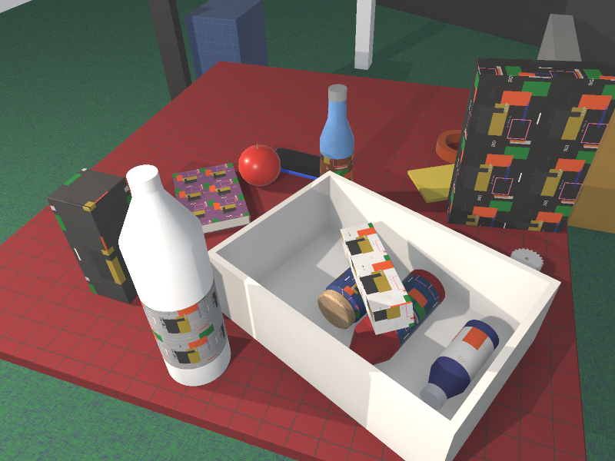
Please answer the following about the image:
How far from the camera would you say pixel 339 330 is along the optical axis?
695 mm

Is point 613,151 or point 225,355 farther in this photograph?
point 613,151

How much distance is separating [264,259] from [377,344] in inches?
9.13

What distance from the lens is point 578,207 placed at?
6.834 ft

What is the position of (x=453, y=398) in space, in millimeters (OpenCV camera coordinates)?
(186, 214, 611)

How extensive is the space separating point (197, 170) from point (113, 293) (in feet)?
1.096

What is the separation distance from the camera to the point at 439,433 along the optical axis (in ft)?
1.559

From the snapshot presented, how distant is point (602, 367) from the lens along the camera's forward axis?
1619 millimetres

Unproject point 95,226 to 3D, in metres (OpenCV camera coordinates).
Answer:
(-0.283, -0.006, 0.641)

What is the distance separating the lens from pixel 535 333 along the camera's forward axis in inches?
25.50

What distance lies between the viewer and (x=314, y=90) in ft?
4.248

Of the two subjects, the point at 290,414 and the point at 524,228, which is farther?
the point at 524,228

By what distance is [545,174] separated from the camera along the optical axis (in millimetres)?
770

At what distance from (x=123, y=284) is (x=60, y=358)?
0.130 m

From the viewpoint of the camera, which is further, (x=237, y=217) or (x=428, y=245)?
(x=237, y=217)

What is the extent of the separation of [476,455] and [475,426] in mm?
34

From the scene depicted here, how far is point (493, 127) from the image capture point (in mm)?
734
